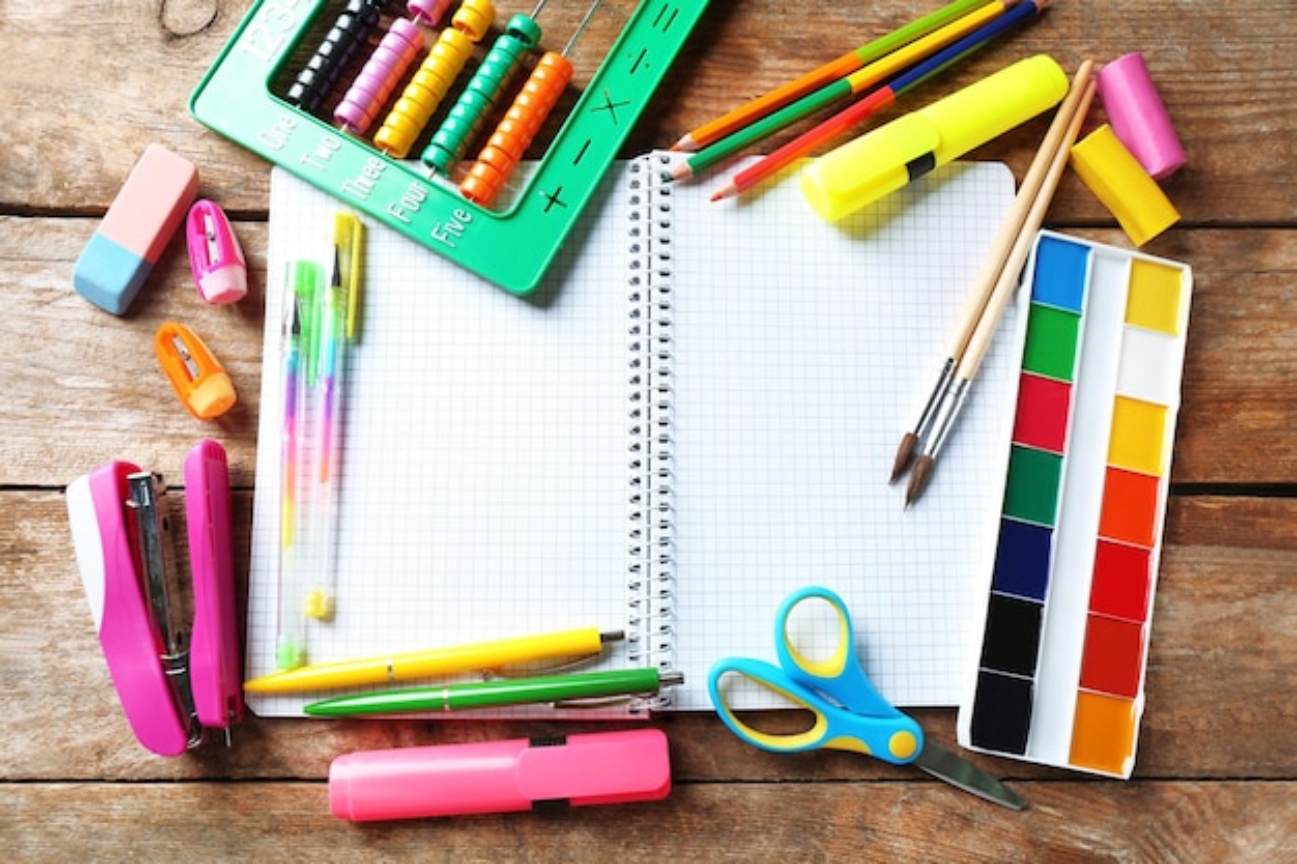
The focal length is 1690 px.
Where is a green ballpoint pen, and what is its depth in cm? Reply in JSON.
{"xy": [498, 695], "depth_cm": 62.2}
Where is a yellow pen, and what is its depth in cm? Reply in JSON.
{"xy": [434, 661], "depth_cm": 62.7}
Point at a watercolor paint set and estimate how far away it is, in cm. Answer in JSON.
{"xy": [1080, 508], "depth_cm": 65.2}
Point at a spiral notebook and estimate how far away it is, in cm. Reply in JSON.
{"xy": [657, 434], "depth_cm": 65.2}
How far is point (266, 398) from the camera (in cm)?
64.7
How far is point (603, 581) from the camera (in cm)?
64.4
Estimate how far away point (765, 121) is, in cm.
67.0
